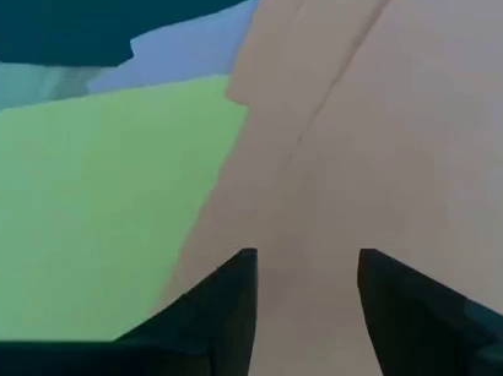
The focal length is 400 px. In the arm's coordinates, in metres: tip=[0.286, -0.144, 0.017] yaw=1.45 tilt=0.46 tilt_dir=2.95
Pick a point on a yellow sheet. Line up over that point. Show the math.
Yellow sheet: at (37, 207)
Going straight down, the gripper lands at: (290, 263)
Gap right in the picture ≈ -0.083 m
Gap up in the picture ≈ 0.019 m
Picture right, in the arm's axes = (cos(yaw), sin(yaw)) = (cos(1.45), sin(1.45)) = (0.121, 0.993)
Picture up, in the arm's axes = (-sin(yaw), cos(yaw)) = (-0.993, 0.121)
Move = gap right * picture right + gap up * picture up = -0.083 * (0.121, 0.993) + 0.019 * (-0.993, 0.121) = (-0.029, -0.080) m
New position = tip + move = (0.286, -0.144) + (-0.029, -0.080) = (0.257, -0.224) m
Distance to move = sqrt((-0.029)^2 + (-0.080)^2) = 0.085 m
Lined up already (within 0.02 m)? 0.085 >= 0.02, so no
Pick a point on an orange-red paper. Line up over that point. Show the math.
Orange-red paper: at (442, 120)
Going straight down, the gripper lands at: (290, 263)
Gap right in the picture ≈ 0.051 m
Gap up in the picture ≈ 0.047 m
Picture right, in the arm's axes = (cos(yaw), sin(yaw)) = (cos(1.45), sin(1.45)) = (0.121, 0.993)
Picture up, in the arm's axes = (-sin(yaw), cos(yaw)) = (-0.993, 0.121)
Move = gap right * picture right + gap up * picture up = 0.051 * (0.121, 0.993) + 0.047 * (-0.993, 0.121) = (-0.040, 0.056) m
New position = tip + move = (0.286, -0.144) + (-0.040, 0.056) = (0.246, -0.088) m
Distance to move = sqrt((-0.040)^2 + 0.056^2) = 0.069 m
Lined up already (within 0.02 m)? 0.069 >= 0.02, so no
